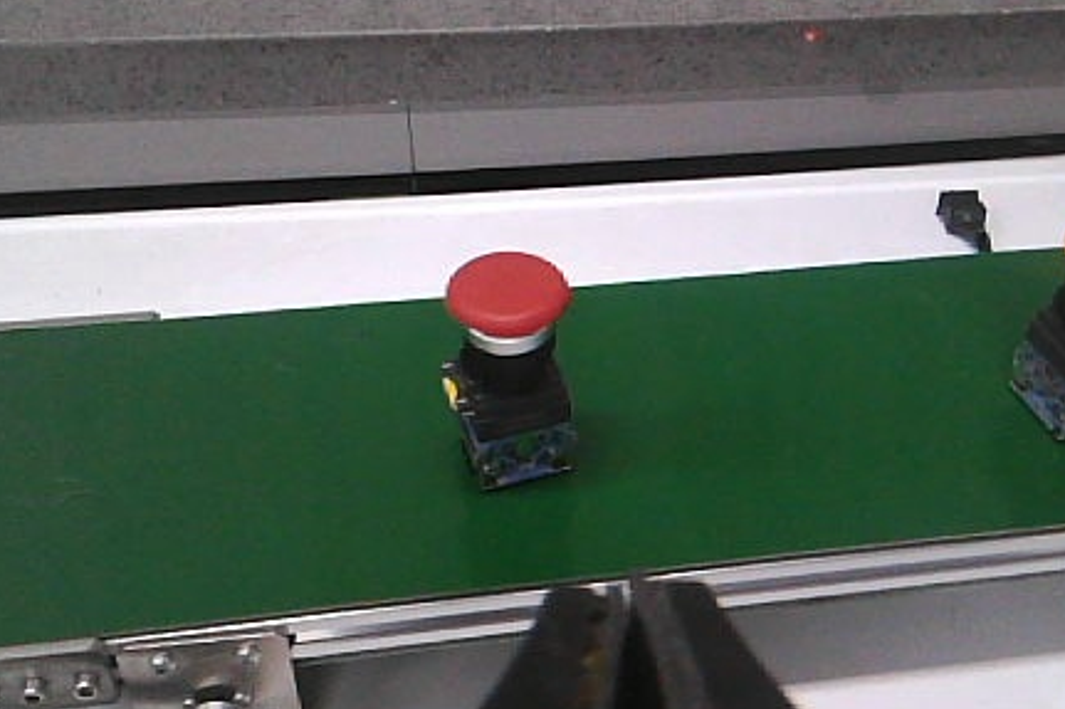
A grasp on the red button requires a jaw opening of about 3.8 cm.
